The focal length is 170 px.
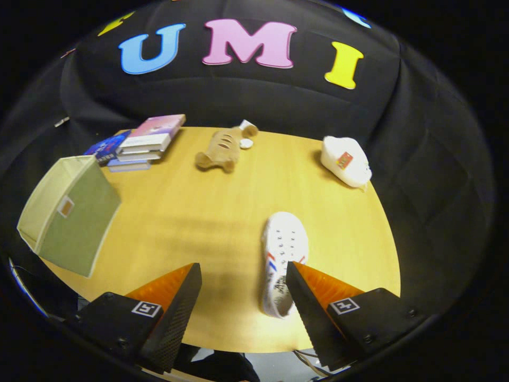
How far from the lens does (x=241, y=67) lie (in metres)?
0.52

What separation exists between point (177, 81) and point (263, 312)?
90.0 cm

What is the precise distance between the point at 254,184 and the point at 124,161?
16.85 inches

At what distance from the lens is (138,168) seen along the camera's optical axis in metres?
0.47

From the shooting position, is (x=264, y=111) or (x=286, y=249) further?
(x=264, y=111)

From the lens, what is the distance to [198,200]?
402 mm

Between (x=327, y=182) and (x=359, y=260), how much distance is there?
0.884ft

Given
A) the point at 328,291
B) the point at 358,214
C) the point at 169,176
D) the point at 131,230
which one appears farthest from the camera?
the point at 169,176

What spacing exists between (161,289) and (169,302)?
0.02 m

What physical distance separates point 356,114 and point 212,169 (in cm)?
73.1

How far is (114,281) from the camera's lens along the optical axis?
0.22 m

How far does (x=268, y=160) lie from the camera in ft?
1.77

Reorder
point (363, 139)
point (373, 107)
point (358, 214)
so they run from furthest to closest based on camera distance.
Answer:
point (363, 139), point (373, 107), point (358, 214)

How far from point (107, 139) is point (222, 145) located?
1.766 feet

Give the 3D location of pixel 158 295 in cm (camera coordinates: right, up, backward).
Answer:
(-5.9, -7.4, -7.7)

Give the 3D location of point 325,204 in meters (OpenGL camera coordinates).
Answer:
(0.184, -0.037, -0.420)

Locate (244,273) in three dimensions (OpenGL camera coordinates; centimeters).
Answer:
(-1.7, -17.1, -28.5)

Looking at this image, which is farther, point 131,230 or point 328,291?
point 131,230

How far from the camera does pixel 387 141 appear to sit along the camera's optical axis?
645 mm

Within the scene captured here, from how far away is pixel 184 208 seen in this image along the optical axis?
0.38 m

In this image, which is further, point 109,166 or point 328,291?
point 109,166

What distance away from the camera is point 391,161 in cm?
63.2

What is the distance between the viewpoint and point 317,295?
8.4 centimetres
